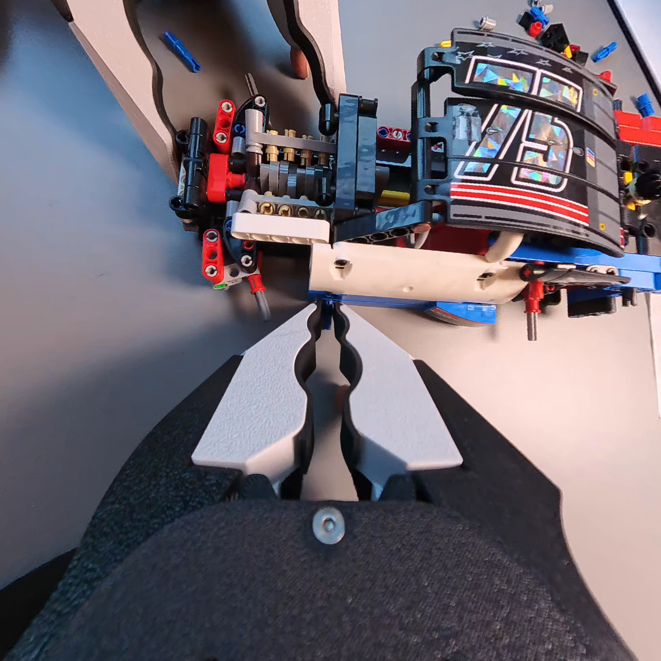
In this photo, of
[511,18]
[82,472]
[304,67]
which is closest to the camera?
[82,472]

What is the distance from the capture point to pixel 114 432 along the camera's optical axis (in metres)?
0.136

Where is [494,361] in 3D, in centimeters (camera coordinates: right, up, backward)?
(9.7, -1.8, -16.5)

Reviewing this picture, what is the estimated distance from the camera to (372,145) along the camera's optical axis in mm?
113

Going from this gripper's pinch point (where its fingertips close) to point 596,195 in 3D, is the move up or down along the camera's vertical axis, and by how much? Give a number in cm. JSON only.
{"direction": "up", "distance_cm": 3.7}

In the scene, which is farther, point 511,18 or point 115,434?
point 511,18

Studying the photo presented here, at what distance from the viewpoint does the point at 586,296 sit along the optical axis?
0.149 meters

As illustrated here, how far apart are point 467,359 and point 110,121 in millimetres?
240

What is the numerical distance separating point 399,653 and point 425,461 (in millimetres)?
33

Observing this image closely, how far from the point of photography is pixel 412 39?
18.1 cm

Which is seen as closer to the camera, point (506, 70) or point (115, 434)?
point (506, 70)

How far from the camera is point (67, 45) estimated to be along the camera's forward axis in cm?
15.3

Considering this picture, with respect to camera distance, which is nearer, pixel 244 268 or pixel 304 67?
pixel 244 268

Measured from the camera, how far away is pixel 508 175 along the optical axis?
0.097m

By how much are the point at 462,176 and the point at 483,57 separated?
47 millimetres

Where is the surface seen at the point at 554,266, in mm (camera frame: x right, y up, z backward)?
(93, 26, -115)

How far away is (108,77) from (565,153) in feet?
0.597

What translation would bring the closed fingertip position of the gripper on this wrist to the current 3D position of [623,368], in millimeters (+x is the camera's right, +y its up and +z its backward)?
(185, -38, -22)

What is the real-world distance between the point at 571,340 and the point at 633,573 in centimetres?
13.8

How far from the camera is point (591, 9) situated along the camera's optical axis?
20.3 centimetres

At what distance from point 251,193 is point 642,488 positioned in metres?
0.275

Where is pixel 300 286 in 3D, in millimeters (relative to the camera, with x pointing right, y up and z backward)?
(-17, 24, -155)

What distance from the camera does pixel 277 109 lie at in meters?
0.165

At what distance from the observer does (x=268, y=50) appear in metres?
0.168

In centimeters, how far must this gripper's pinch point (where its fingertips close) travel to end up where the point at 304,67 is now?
14.3

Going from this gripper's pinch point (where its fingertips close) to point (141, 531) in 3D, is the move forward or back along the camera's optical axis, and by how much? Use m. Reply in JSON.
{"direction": "back", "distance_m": 0.101}

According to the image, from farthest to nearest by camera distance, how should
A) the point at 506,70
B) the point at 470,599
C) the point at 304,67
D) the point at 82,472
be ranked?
the point at 304,67, the point at 82,472, the point at 506,70, the point at 470,599
